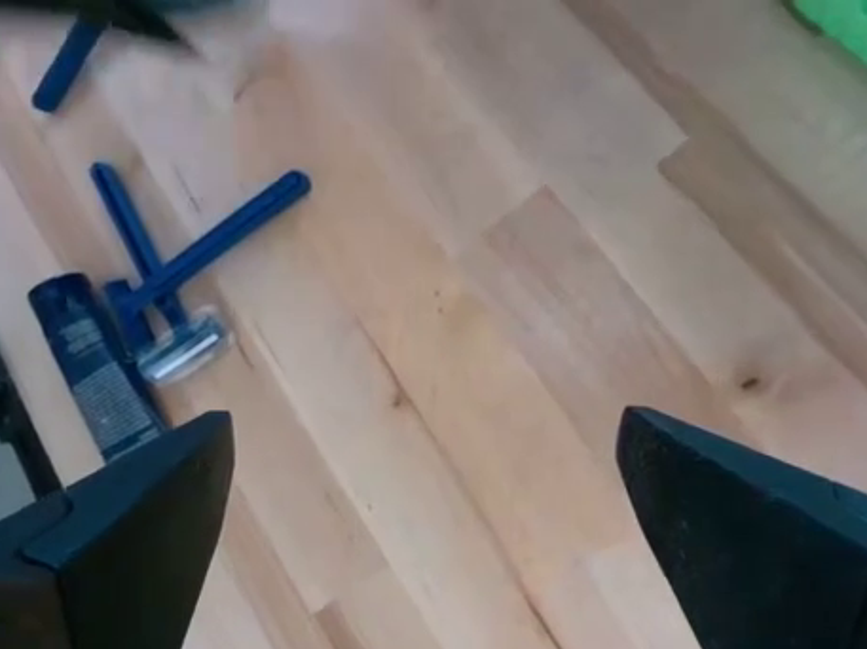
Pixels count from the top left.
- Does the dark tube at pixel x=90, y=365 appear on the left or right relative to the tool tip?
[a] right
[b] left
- [b]
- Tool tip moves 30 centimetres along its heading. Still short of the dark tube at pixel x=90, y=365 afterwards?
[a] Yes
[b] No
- [b]
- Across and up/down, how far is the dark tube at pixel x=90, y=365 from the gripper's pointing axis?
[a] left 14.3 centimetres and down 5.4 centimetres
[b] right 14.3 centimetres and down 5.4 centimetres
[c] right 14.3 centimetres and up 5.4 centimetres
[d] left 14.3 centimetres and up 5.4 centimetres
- [a]
